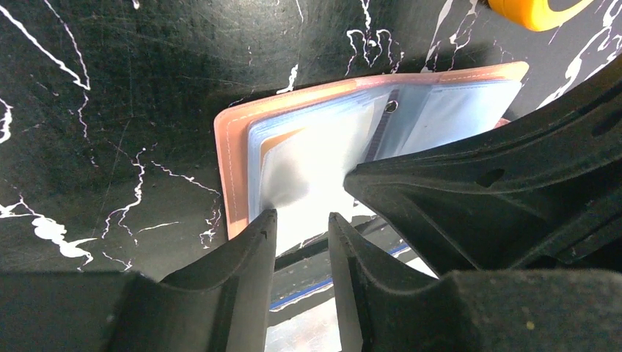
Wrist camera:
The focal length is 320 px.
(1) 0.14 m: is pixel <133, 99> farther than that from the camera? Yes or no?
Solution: no
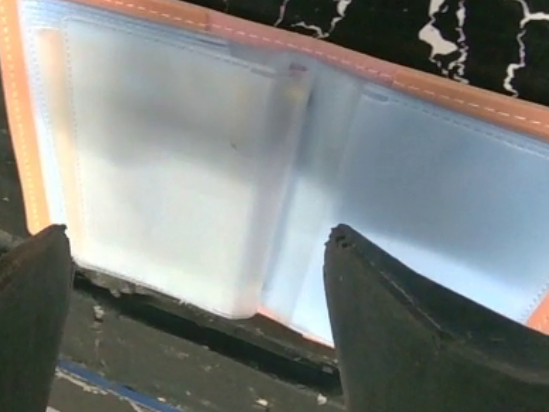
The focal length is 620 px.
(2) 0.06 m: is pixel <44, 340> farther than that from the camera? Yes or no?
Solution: yes
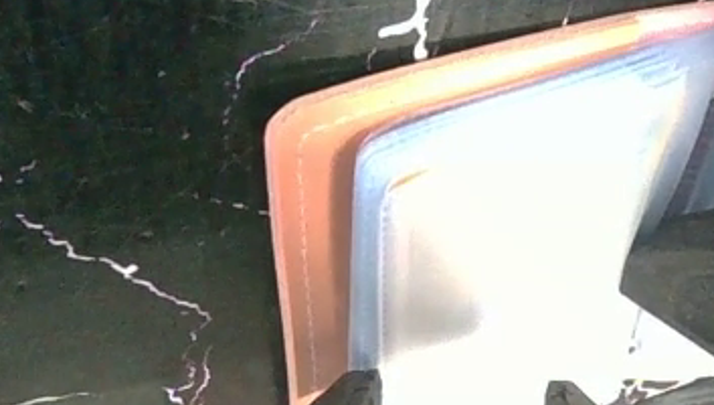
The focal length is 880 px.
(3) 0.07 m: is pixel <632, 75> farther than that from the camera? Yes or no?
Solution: yes
